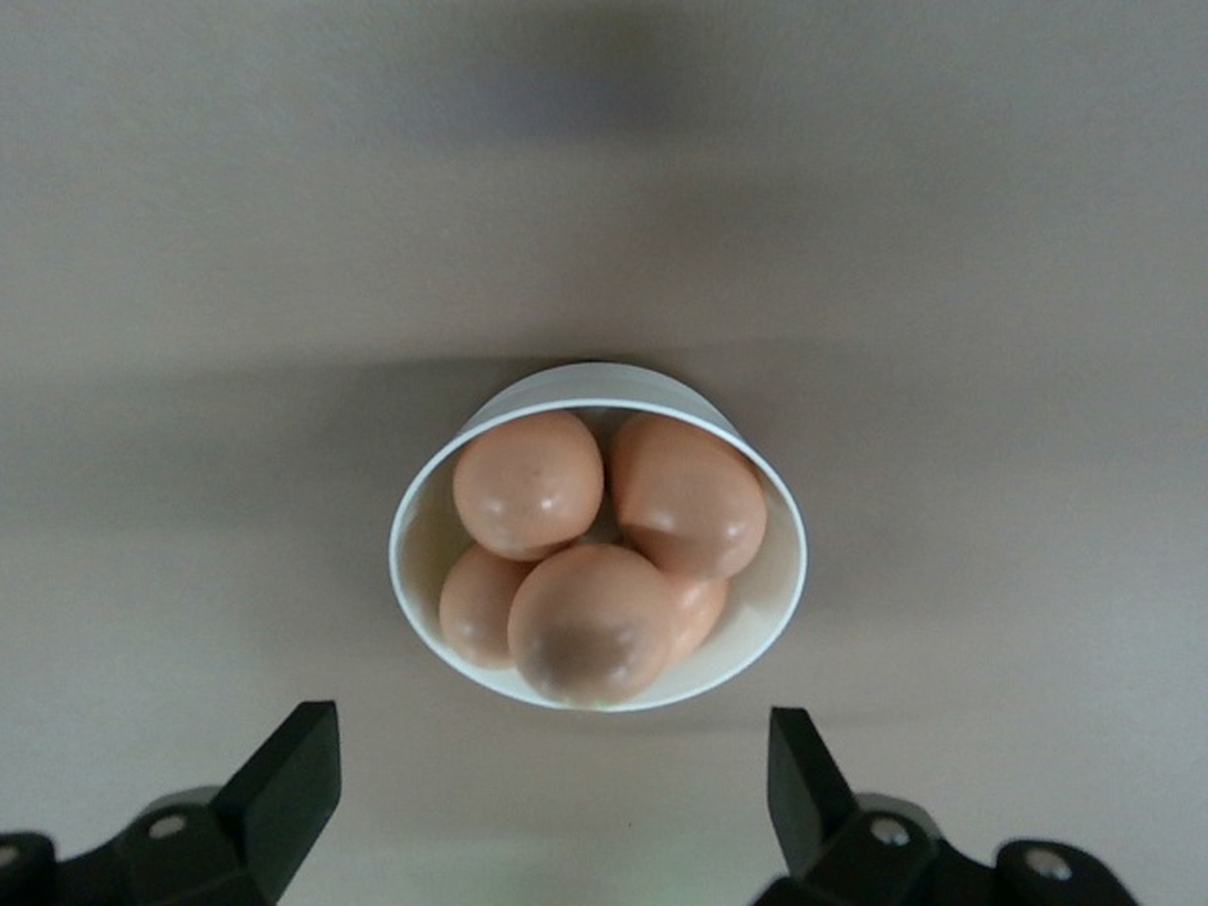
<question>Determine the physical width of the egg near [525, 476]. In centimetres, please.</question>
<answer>My estimate is 4.1 cm.</answer>
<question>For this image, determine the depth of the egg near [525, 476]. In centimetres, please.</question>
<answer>Around 19.2 cm.</answer>
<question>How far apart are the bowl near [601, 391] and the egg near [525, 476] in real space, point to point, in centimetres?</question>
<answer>My estimate is 3.0 cm.</answer>
